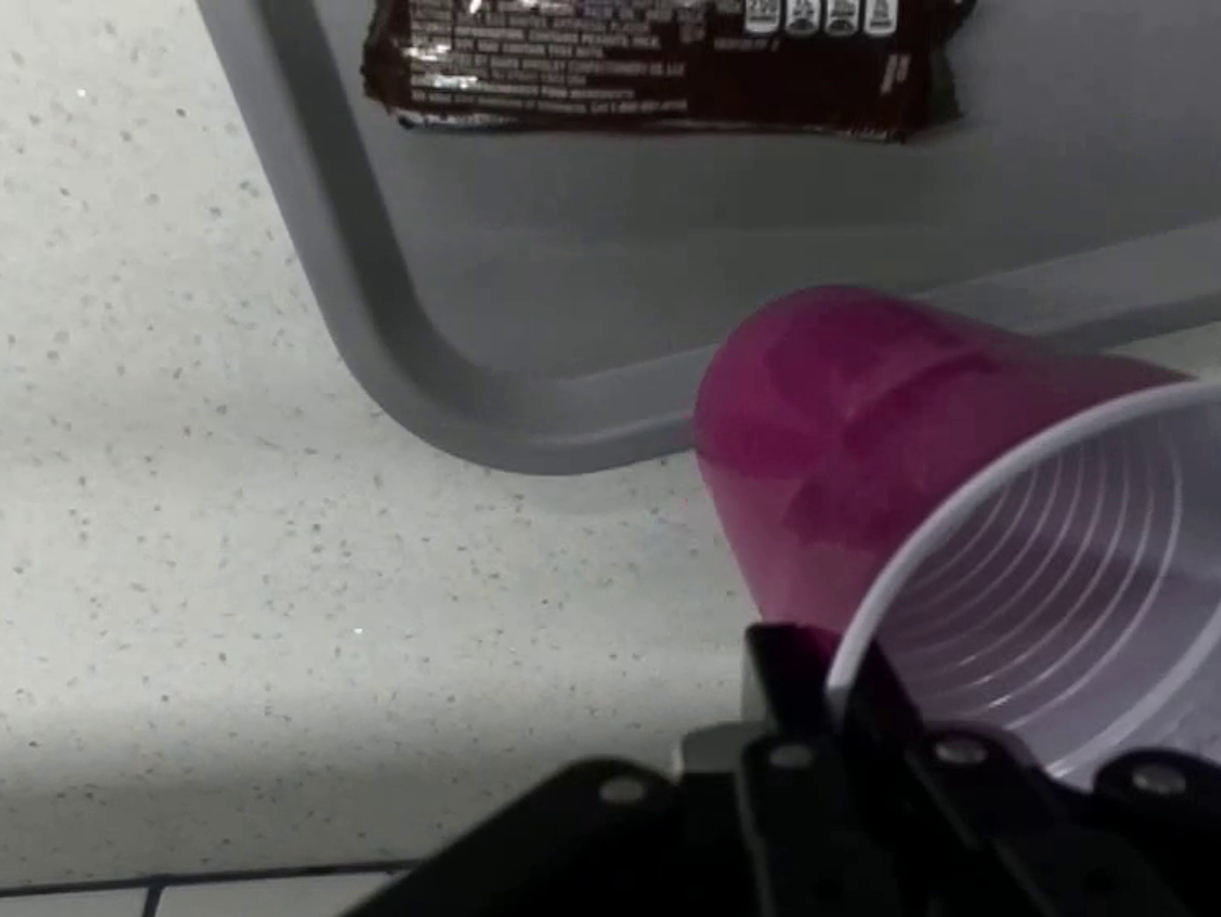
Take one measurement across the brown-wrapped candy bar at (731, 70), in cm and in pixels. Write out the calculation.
Real span ≈ 12.5 cm
Edge pixels: (364, 70), (950, 70)
Span in the image = 950 - 364 = 586 px
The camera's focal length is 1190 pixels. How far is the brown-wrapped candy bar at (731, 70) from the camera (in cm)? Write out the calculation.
Depth = focal length · real span / span in the image = 1190 · 12.5 / 586 = 25.4 cm
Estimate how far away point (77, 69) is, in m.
0.264
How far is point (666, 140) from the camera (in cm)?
28.1
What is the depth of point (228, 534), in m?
0.342
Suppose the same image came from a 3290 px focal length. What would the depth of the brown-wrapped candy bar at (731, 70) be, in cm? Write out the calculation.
Depth = focal length · real span / span in the image = 3290 · 12.5 / 586 = 70.2 cm
